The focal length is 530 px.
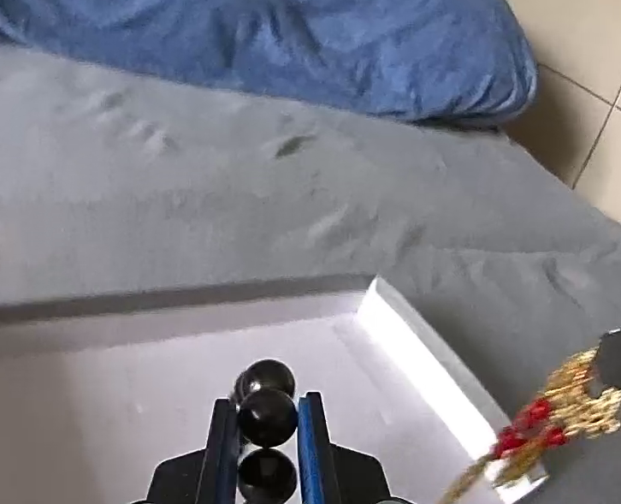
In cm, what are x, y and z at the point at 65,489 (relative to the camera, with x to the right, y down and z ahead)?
(-11.1, 10.8, 20.5)

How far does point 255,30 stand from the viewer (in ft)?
2.866

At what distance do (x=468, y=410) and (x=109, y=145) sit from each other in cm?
41.6

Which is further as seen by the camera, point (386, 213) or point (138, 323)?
point (386, 213)

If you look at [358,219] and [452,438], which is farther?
[358,219]

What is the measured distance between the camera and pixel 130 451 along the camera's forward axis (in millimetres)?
235

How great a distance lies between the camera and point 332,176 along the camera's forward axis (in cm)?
61.0

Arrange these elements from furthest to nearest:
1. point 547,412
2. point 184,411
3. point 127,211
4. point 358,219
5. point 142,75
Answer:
point 142,75 → point 358,219 → point 127,211 → point 184,411 → point 547,412

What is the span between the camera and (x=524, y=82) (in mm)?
1017

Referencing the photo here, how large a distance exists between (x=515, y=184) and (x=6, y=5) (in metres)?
0.901

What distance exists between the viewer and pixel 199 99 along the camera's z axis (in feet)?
2.485

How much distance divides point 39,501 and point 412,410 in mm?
227

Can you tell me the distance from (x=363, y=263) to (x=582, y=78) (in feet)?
4.793

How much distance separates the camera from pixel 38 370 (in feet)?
0.830

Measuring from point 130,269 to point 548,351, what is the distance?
364 millimetres

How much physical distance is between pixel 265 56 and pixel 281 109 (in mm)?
139

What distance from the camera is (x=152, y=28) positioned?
2.628 ft

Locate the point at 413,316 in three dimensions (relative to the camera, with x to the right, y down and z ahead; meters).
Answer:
(0.070, 0.043, 0.353)

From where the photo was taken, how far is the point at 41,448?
0.217 metres

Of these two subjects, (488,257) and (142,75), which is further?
(142,75)

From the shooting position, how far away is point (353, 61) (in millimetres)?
951

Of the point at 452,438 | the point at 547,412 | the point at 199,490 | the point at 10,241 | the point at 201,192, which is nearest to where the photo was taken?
the point at 199,490

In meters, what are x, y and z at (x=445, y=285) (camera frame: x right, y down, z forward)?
(0.127, 0.030, 0.487)
